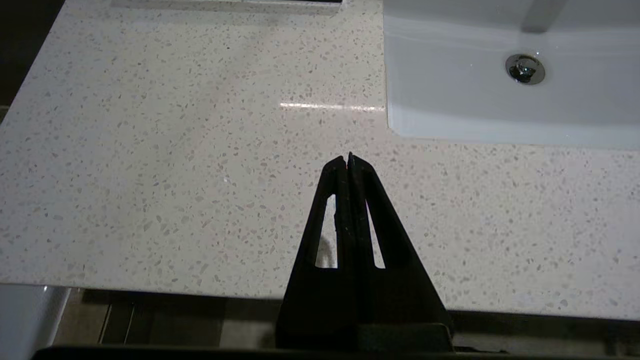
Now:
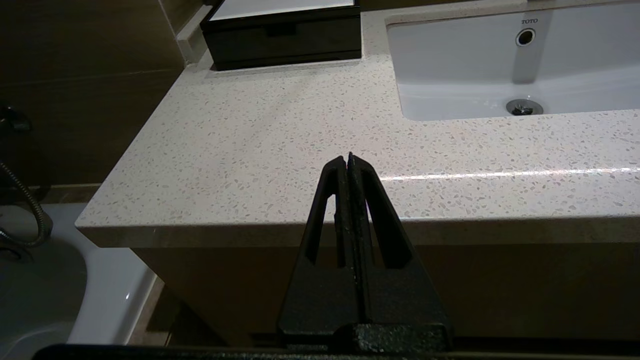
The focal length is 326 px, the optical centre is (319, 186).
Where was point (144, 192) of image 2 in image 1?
[28, 226]
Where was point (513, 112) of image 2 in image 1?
[511, 73]
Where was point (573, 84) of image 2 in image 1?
[590, 46]
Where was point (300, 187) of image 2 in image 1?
[245, 238]
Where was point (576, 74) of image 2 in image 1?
[597, 33]
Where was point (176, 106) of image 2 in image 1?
[67, 60]
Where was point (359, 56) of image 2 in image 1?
[338, 0]
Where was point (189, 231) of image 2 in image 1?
[99, 290]
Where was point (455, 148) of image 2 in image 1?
[447, 193]
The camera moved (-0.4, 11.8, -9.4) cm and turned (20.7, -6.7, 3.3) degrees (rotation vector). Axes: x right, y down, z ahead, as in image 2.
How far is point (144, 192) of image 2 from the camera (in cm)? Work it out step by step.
In image 1: (28, 226)
Lens distortion: small
Without the rotation = (28, 226) rotated by (-20.7, 6.7, -3.3) degrees = (67, 364)
Disparity in y = 364 − 192 = 172 px
Pixels from centre = 364 − 186 = 178 px
Depth = (focal length × move down − pixels from centre × move ahead) / disparity = (326 × 11.8 − 178 × (-9.4)) / 172 = (3846.8 − (-1673.2)) / 172 = 5520 / 172 = 32.1 cm
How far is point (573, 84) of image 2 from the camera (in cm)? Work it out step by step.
In image 1: (590, 46)
Lens distortion: small
Without the rotation = (590, 46) rotated by (-20.7, 6.7, -3.3) degrees = (625, 148)
Disparity in y = 148 − 84 = 64 px
Pixels from centre = 148 − 186 = -38 px
Depth = (focal length × move down − pixels from centre × move ahead) / disparity = (326 × 11.8 − (-38) × (-9.4)) / 64 = (3846.8 − 357.2) / 64 = 3489.6 / 64 = 54.5 cm
